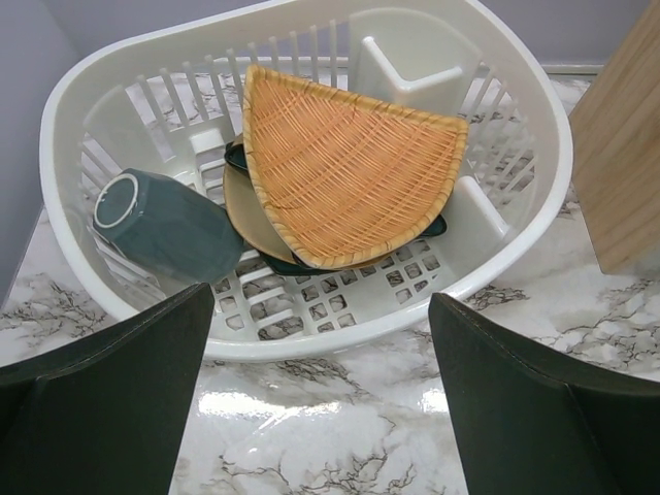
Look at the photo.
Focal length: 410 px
In this photo, which edge of the woven wedge faces toward the dark cup: left or right? Return JSON.

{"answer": "left"}

If a crop box centered on the woven wedge were slid until it was centered on the dark cup, would it slide right or left? Return JSON.

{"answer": "left"}

